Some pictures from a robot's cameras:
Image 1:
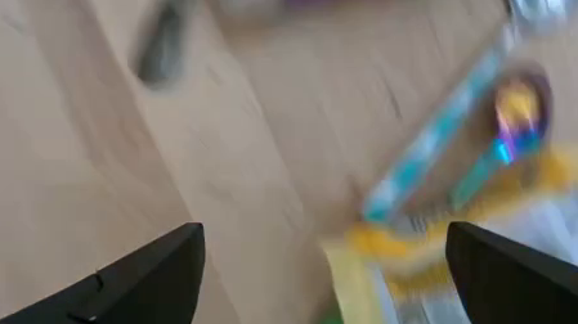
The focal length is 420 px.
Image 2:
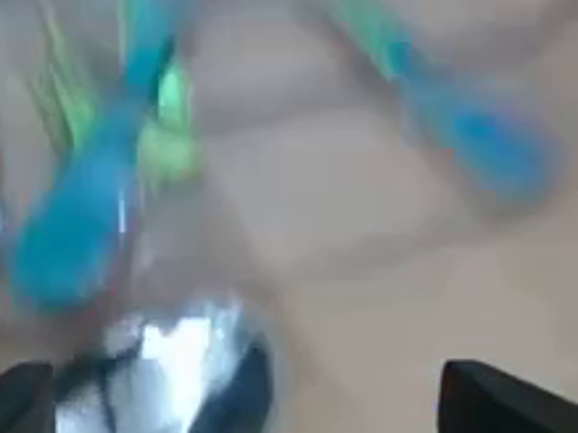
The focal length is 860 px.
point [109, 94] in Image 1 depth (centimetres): 16
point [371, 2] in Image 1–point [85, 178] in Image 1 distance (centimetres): 14
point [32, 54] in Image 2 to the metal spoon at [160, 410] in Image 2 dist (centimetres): 10
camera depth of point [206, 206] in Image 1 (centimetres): 17
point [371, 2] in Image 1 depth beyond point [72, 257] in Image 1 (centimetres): 3
